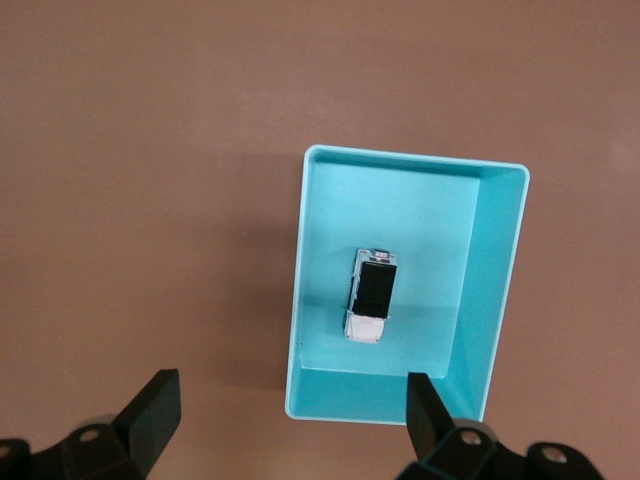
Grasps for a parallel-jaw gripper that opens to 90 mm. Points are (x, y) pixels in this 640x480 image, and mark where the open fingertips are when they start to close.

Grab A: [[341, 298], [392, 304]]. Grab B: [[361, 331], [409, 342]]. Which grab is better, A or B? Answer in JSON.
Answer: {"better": "A", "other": "finger_hits_object"}

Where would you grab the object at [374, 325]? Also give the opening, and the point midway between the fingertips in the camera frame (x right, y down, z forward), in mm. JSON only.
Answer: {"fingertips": [[343, 291], [393, 298]], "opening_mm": 67, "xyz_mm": [61, 70, 511]}

